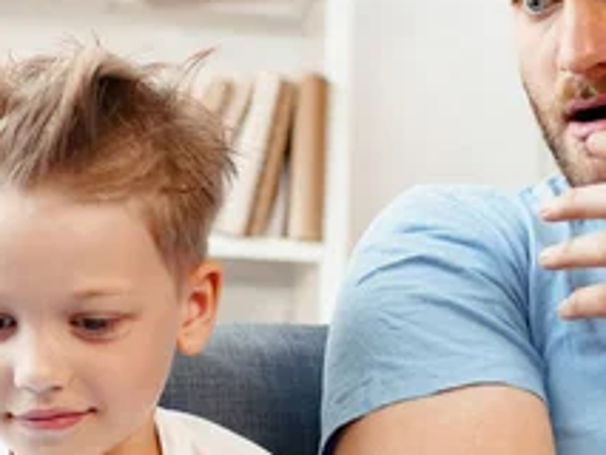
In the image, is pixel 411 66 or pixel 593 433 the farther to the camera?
pixel 411 66

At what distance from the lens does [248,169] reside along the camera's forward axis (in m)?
2.77

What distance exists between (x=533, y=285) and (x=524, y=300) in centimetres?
1

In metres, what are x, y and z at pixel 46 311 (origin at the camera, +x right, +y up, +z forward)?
(-0.16, -0.05, 1.01)

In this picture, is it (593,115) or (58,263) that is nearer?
(58,263)

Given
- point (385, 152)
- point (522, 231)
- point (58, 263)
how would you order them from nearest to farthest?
point (58, 263)
point (522, 231)
point (385, 152)

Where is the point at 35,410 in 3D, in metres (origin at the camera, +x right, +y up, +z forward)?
(-0.17, -0.12, 1.02)

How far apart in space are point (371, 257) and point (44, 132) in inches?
11.3

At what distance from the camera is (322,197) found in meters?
2.82

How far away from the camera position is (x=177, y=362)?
1253mm

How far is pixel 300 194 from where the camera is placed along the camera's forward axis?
2781mm

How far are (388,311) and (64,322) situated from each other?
24 centimetres

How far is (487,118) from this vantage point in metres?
3.15

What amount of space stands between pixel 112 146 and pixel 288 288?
200cm

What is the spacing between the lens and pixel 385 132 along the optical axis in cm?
314

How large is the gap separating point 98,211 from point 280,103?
5.87ft

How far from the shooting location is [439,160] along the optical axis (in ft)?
10.3

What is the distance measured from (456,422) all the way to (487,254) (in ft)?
0.64

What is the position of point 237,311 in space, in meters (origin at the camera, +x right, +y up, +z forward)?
(-0.12, -0.16, 3.04)

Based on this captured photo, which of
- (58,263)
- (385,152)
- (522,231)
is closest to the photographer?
(58,263)

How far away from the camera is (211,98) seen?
9.06 ft

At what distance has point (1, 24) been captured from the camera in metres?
3.05
